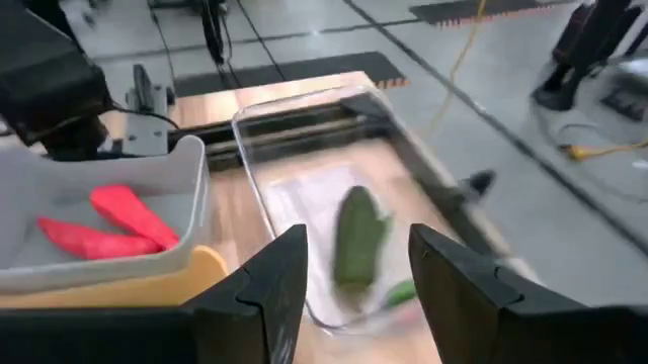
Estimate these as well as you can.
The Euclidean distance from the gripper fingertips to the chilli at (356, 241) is 20 cm.
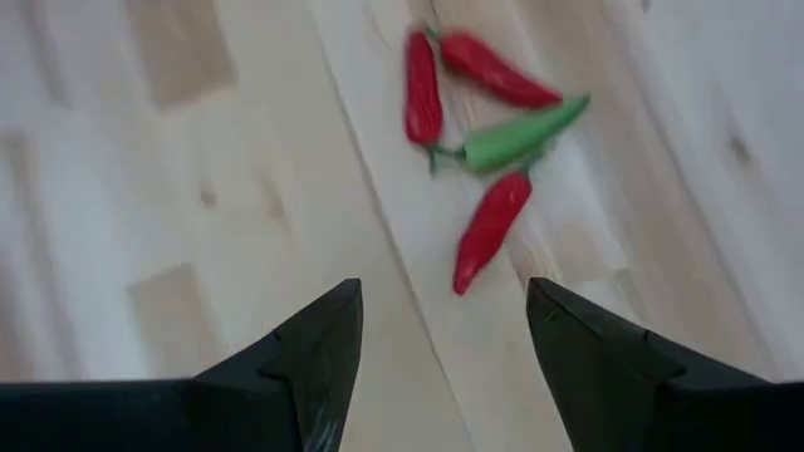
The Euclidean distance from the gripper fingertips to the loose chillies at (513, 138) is 9 cm.
